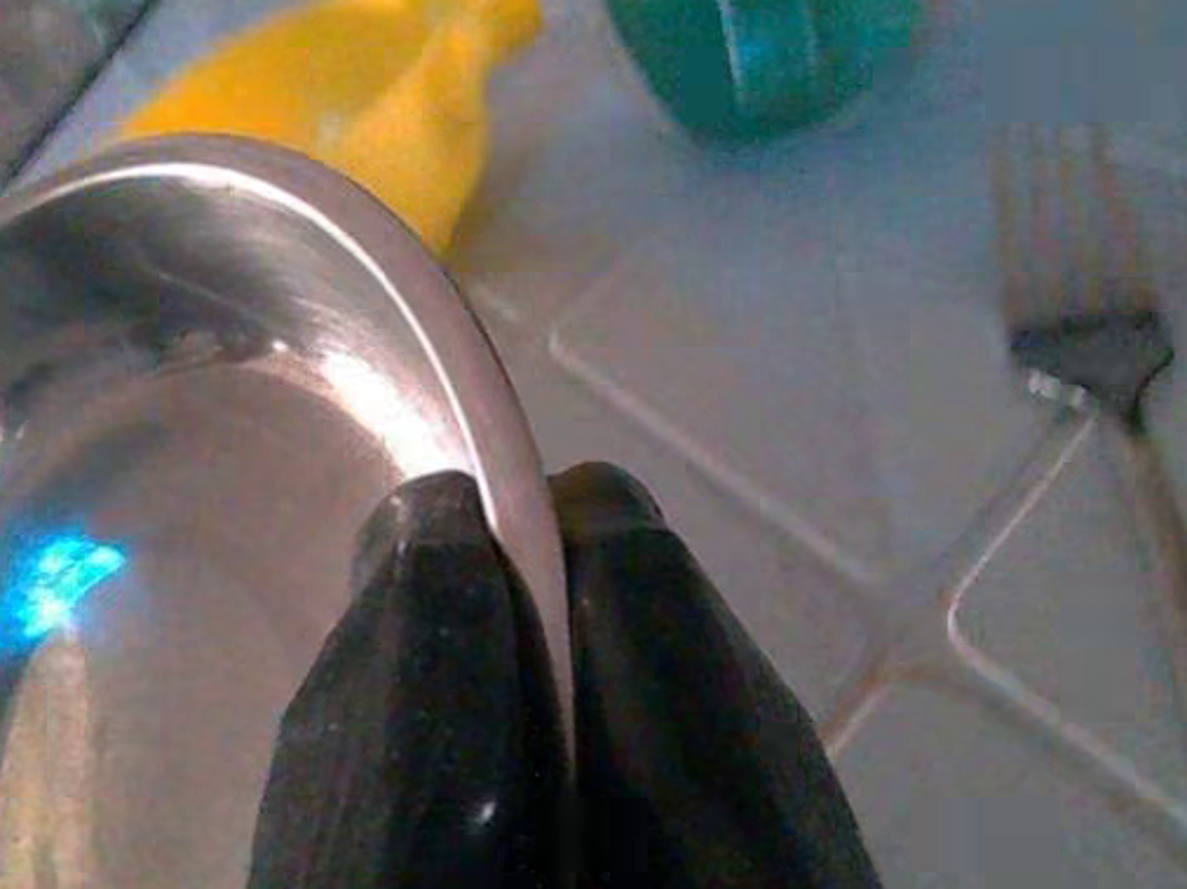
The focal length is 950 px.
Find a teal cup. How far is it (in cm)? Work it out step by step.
Pixel: (756, 5)
Opposite edges: (613, 19), (918, 19)
Span in the image = 918 - 613 = 305 px
Real span ≈ 6.0 cm
Distance = focal length × real span / span in the image = 950 × 6.0 / 305 = 18.7 cm
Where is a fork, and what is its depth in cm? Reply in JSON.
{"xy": [1117, 402], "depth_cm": 14.1}
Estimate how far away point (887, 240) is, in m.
0.18
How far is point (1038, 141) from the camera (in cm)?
18.6
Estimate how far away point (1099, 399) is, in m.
0.14
